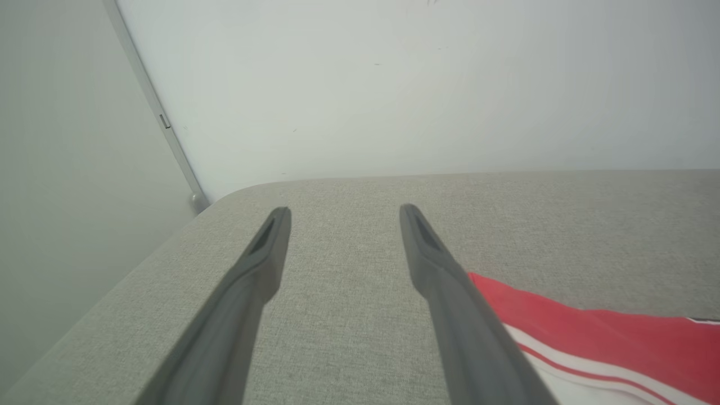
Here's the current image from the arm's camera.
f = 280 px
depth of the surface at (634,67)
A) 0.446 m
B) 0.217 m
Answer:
A)
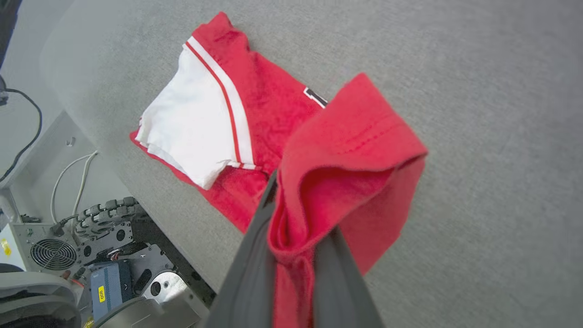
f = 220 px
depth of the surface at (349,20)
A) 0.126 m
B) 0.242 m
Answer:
B)
